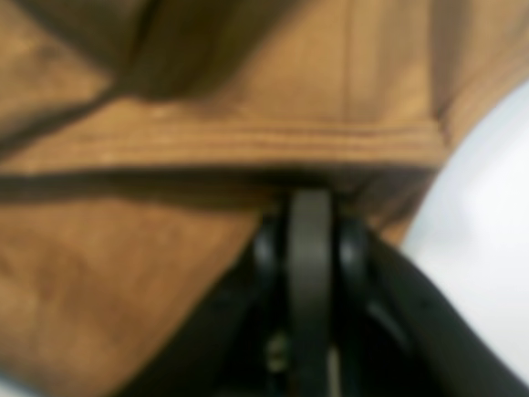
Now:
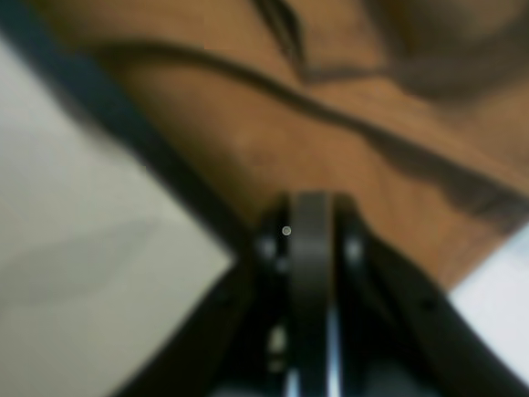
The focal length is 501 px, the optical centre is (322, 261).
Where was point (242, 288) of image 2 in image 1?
on the gripper
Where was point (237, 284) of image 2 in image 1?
on the gripper
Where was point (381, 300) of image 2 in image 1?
on the gripper
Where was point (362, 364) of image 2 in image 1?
on the gripper
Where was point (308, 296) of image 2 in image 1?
moved
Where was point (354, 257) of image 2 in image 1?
on the gripper
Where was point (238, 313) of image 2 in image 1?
on the gripper
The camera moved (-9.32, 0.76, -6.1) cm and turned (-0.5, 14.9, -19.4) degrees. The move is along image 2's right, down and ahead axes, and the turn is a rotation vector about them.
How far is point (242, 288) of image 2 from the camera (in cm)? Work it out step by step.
Match in image 1: it moves with the camera, so can't triangulate
Depth ≈ 8.8 cm
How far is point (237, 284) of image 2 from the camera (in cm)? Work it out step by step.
Match in image 1: it moves with the camera, so can't triangulate
Depth ≈ 8.9 cm
